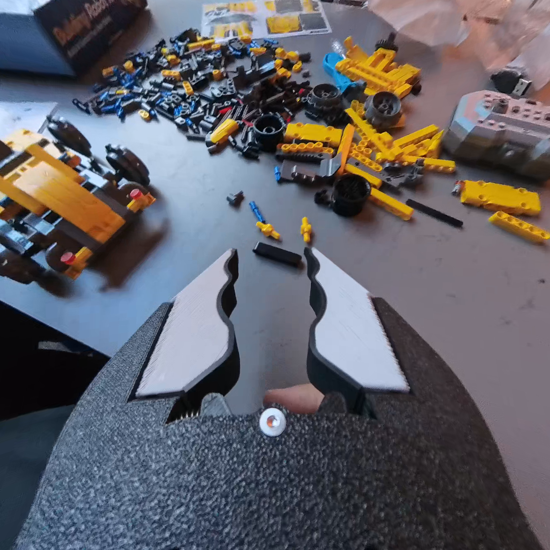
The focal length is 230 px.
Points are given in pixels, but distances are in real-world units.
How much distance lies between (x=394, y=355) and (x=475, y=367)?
12.6 centimetres

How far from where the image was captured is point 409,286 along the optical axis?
17.4cm

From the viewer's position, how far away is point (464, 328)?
0.525 ft

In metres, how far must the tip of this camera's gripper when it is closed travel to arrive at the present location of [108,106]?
0.289

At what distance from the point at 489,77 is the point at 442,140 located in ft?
0.523

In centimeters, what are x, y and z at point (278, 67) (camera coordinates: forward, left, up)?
(29.4, -0.4, 26.4)

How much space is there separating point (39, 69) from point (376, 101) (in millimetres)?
414

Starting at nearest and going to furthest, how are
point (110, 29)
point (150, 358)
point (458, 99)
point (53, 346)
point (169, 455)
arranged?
point (169, 455), point (150, 358), point (458, 99), point (110, 29), point (53, 346)

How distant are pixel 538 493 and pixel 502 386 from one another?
0.051m

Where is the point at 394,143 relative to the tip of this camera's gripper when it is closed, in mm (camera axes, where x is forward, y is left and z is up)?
(69, -116, 112)

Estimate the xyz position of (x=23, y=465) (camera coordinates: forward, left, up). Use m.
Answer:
(0.180, 0.197, -0.149)

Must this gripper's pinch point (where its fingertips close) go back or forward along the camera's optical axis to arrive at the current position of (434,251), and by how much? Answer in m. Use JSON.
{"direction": "forward", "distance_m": 0.033}

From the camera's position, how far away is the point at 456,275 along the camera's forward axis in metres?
0.176

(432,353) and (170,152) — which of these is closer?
(432,353)

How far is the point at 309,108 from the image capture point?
0.258 meters

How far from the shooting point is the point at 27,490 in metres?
0.172

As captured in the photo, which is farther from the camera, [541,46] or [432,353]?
[541,46]

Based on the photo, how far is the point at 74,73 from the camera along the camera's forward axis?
0.289 meters

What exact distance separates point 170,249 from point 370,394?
18.1cm

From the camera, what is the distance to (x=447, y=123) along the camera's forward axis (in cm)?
24.7

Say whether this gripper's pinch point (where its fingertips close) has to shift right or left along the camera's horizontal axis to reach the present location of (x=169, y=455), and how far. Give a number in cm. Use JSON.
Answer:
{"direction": "left", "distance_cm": 2.1}

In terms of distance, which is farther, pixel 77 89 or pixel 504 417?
pixel 77 89

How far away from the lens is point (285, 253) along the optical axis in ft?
0.592

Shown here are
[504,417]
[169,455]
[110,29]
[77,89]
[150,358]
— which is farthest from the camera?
[110,29]

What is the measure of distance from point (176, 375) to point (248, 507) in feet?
0.119

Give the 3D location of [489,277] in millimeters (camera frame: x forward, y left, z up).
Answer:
(175, -163, -2)

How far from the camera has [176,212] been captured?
0.209m
